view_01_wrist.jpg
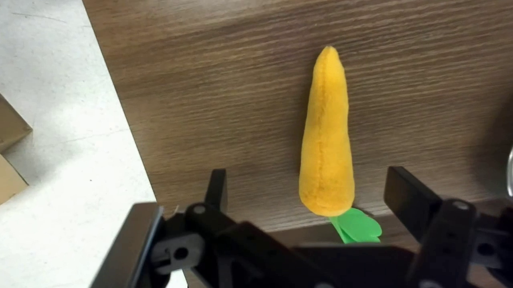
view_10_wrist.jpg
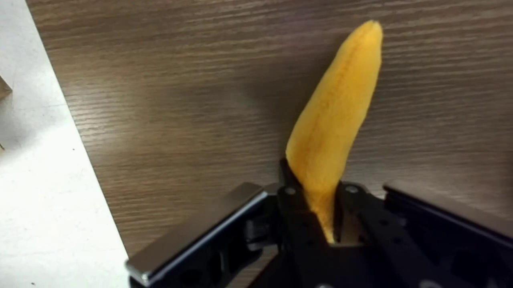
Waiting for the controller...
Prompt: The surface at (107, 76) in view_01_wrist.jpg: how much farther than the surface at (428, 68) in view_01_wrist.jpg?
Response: Approximately 739 millimeters

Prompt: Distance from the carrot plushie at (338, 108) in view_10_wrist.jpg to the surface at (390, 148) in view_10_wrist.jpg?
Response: Approximately 59 millimeters

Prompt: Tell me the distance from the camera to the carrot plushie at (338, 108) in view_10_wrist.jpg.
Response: Approximately 134 millimeters

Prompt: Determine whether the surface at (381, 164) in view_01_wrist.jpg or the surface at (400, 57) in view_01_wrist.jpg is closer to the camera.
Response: The surface at (400, 57) in view_01_wrist.jpg

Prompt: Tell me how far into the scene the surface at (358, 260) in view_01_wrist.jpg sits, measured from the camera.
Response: Approximately 91 millimeters

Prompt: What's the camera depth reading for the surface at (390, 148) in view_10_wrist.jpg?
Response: Approximately 172 millimeters

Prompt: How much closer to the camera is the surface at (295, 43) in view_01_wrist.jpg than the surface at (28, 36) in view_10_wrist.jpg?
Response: 685 millimeters

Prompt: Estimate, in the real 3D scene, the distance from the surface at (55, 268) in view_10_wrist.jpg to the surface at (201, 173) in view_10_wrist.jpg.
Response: Approximately 1543 millimeters

